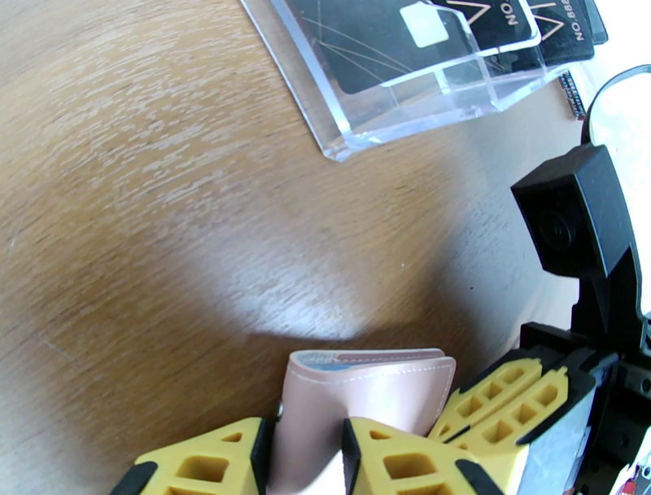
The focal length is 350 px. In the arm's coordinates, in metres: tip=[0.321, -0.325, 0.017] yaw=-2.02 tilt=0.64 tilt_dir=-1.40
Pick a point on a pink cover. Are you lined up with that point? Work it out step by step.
Pink cover: at (367, 390)
Spot straight below the gripper: (320, 425)
Offset right in the image ≈ 0.011 m
Offset up in the image ≈ 0.011 m
Image right, in the arm's axes = (cos(yaw), sin(yaw)) = (cos(-2.02), sin(-2.02)) = (-0.434, -0.901)
Image up, in the arm's axes = (-sin(yaw), cos(yaw)) = (0.901, -0.434)
Move = offset right * image right + offset up * image up = 0.011 * (-0.434, -0.901) + 0.011 * (0.901, -0.434) = (0.005, -0.015) m
Goal = tip + move = (0.321, -0.325) + (0.005, -0.015) = (0.326, -0.340) m
Distance to move = sqrt(0.005^2 + (-0.015)^2) = 0.016 m
Lined up (within 0.02 m)? 0.016 < 0.02, so yes
